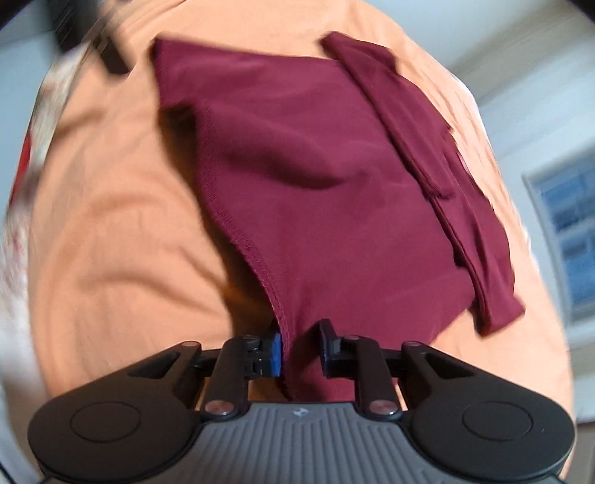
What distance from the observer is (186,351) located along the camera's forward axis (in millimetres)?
81

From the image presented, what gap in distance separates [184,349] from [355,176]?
16.6 centimetres

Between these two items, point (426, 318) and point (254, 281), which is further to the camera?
point (426, 318)

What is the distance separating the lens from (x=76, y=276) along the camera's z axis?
0.099 metres

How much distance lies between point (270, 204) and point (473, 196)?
36.9 centimetres

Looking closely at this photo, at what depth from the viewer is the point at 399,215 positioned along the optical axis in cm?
22.0

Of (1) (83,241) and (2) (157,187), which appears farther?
(2) (157,187)

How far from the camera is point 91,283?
0.103 meters

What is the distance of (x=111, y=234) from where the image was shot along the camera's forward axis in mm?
111

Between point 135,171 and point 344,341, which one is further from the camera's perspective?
point 135,171

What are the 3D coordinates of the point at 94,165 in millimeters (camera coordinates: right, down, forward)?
(-103, -41, 111)

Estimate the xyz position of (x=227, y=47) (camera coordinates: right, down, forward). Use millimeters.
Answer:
(-65, -181, 207)

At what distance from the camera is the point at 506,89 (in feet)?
5.920

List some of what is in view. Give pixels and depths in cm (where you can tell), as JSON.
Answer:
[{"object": "maroon shirt", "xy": [328, 193], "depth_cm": 18.3}, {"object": "band", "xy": [430, 155]}, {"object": "orange sheet", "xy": [110, 238], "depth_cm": 11.0}]

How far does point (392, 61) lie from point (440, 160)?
19.5cm

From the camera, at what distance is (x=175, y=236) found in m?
0.126

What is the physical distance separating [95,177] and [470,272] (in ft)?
1.161

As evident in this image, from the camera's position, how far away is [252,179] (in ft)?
0.501
